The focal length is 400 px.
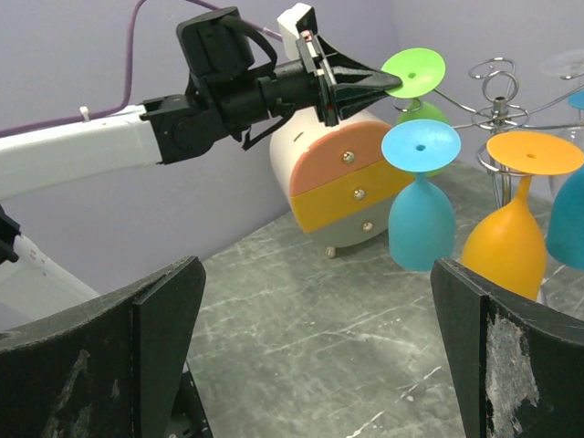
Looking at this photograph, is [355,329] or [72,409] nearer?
[72,409]

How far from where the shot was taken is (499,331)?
0.085 m

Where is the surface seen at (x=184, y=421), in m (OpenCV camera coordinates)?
(-0.158, 0.300, 0.605)

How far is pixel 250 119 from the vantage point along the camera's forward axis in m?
0.462

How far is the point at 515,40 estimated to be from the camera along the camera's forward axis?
24.23 inches

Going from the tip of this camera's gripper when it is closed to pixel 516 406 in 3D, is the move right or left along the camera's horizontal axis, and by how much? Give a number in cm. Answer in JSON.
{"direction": "right", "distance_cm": 3.7}

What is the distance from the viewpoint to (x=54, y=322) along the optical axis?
91 millimetres

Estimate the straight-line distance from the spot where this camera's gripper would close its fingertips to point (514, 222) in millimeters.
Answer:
272

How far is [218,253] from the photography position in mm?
901

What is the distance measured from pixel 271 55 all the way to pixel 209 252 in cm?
56.8

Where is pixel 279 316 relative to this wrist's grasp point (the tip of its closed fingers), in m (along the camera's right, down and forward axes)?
(-0.030, 0.153, 0.556)

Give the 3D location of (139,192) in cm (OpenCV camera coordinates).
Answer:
(-29.1, -5.0, 79.0)

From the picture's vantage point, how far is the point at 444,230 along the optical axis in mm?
430

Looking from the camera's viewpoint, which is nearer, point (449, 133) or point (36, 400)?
point (36, 400)

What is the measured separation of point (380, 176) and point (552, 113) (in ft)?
1.006

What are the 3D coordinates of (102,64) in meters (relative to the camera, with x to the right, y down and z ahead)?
(-0.304, -0.251, 0.669)

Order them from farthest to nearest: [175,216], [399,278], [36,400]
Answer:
[175,216]
[399,278]
[36,400]

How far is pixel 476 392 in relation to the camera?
9.9 cm

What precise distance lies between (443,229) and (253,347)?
1.295 feet

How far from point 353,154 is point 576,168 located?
378mm

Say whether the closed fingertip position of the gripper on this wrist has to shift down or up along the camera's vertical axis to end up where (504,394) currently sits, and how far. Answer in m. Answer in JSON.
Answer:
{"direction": "down", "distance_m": 0.021}

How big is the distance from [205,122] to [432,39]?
0.586 metres

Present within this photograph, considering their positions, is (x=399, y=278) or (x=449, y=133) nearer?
(x=449, y=133)

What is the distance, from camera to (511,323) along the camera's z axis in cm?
7.8

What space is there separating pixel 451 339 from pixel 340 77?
1.244ft

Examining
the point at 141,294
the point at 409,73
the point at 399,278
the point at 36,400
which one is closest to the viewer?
the point at 36,400

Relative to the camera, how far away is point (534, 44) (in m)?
0.590
